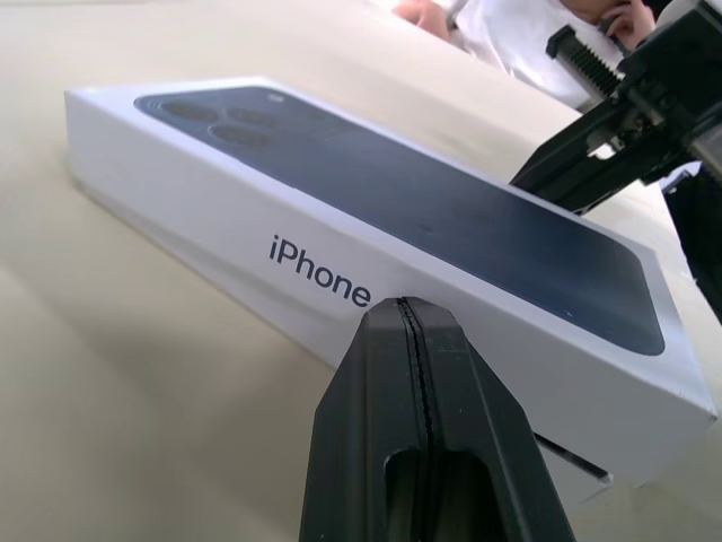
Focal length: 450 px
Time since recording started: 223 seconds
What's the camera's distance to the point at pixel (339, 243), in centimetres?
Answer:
10.0cm
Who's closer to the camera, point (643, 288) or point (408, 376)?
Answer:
Point (408, 376)
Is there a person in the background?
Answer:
Yes, partly in view.
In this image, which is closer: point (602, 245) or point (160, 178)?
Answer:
Point (160, 178)
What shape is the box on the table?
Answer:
A flat rectangular box.
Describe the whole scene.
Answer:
A white iPhone box with a picture of a dark phone on top lies on a pale surface. A black gripper is in front of it, and another black mechanical device is at the box's far side. Part of a person in a white top can be seen in the background.
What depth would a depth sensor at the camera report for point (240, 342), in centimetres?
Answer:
11.4cm
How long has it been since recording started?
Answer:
223 seconds
